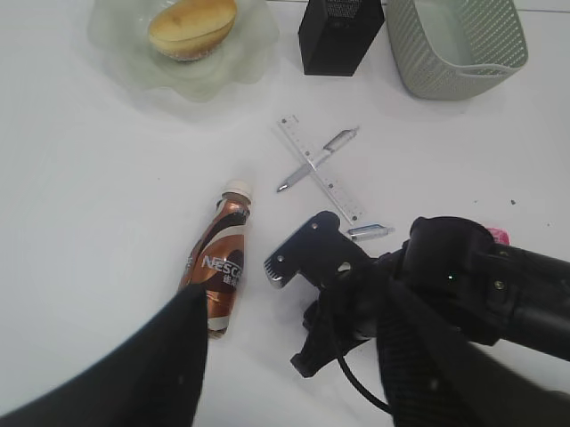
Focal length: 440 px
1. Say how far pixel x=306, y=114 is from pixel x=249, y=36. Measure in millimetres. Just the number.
123
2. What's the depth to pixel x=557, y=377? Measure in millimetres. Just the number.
533
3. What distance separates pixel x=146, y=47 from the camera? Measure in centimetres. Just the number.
55.6
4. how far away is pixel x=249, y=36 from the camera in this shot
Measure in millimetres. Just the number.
569
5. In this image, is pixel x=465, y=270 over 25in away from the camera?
No.
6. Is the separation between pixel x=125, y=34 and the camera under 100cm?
Yes.
